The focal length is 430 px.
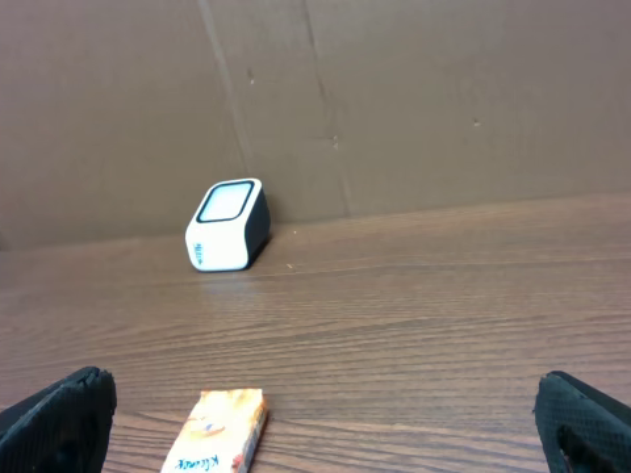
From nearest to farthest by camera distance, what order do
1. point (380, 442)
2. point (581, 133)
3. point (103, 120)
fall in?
point (380, 442) → point (581, 133) → point (103, 120)

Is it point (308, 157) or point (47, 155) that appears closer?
point (308, 157)

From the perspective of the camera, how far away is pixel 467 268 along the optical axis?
0.461m

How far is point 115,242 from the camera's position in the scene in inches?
31.38

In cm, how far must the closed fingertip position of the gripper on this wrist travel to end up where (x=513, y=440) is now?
23.7

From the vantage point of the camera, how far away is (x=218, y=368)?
40.6 cm

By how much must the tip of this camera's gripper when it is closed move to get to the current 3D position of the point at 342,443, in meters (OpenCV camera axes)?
(0.015, 0.112, 0.205)

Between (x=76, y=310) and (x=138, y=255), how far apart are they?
15.4cm

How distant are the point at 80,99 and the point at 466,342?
0.696 metres

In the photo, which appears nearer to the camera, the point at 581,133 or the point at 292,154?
the point at 581,133

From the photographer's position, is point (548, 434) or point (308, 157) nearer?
point (548, 434)

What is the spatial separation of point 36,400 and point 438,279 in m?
0.421

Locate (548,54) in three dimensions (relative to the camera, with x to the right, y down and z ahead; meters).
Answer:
(0.281, -0.219, 0.496)

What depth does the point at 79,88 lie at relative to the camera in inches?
27.58

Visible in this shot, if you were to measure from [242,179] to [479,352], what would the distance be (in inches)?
16.65

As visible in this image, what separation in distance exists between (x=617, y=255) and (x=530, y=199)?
174 millimetres

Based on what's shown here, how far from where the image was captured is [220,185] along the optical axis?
2.111 ft

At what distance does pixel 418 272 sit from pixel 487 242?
98mm

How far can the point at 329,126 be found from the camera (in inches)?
24.11

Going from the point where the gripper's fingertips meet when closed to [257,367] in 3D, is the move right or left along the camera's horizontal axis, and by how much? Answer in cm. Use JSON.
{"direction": "left", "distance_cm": 5.7}

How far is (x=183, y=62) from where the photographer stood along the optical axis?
0.629 meters

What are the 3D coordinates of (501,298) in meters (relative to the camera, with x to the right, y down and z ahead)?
(0.179, 0.060, 0.401)

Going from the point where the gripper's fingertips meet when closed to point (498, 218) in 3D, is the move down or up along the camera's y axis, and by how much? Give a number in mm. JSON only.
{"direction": "up", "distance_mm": 58}

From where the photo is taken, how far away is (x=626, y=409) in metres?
0.071

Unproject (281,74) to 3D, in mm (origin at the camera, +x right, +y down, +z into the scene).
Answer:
(-46, -227, 596)

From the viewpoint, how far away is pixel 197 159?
2.290ft

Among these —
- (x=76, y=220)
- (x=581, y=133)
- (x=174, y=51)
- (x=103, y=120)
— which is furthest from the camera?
(x=76, y=220)
